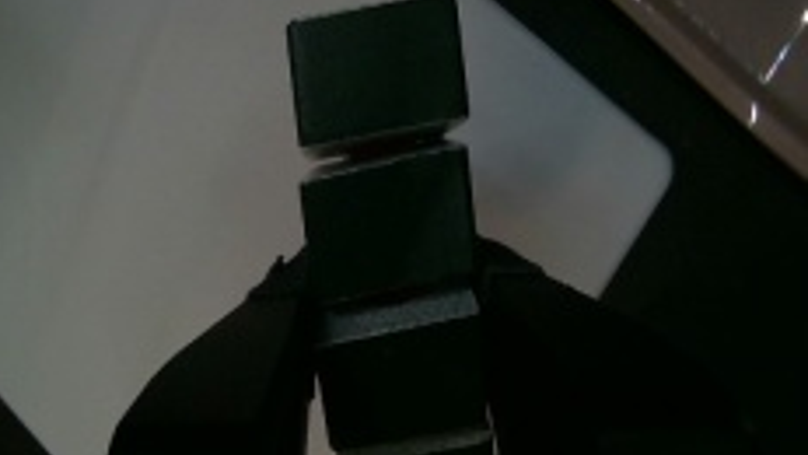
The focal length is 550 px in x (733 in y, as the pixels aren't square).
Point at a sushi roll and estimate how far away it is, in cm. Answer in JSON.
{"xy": [379, 78], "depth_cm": 10.6}
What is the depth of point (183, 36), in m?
0.267
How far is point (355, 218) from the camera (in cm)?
10.8
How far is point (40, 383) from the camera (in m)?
0.313
